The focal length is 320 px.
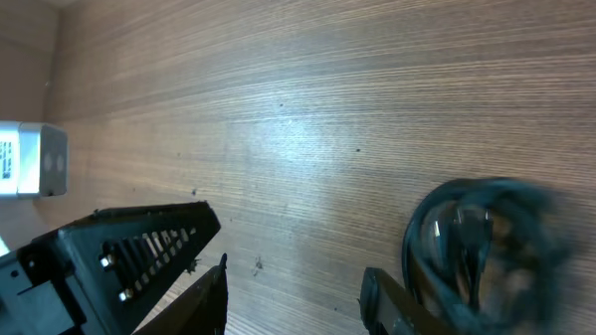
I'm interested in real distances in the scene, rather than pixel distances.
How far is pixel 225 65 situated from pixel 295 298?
297mm

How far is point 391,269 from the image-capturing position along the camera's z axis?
0.28 m

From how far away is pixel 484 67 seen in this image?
0.830 ft

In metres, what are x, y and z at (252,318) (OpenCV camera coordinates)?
(-0.050, 0.167, 0.357)

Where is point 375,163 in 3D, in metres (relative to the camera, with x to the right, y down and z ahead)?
(0.071, -0.004, 0.295)

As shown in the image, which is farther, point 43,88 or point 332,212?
point 43,88

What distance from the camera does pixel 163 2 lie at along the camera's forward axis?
515mm

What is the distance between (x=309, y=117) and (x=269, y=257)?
6.21 inches

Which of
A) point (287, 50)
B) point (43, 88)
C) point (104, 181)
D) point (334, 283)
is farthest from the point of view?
point (43, 88)

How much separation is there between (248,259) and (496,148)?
27.1 centimetres

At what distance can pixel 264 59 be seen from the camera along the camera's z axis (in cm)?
38.3

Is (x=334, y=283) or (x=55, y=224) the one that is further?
(x=55, y=224)

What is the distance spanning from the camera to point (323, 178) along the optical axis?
12.74 inches

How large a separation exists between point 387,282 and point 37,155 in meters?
0.19

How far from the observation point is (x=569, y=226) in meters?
0.22

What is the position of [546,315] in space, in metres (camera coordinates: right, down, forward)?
(0.170, 0.101, 0.219)

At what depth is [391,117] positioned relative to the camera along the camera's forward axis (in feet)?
0.96

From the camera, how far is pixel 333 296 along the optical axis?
1.004 ft

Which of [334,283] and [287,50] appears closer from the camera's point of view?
[334,283]

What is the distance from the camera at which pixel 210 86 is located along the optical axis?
1.420ft

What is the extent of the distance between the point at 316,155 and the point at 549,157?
0.19 meters

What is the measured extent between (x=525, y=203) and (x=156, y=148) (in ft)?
1.51

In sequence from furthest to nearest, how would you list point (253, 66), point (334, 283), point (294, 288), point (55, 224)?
point (55, 224), point (253, 66), point (294, 288), point (334, 283)
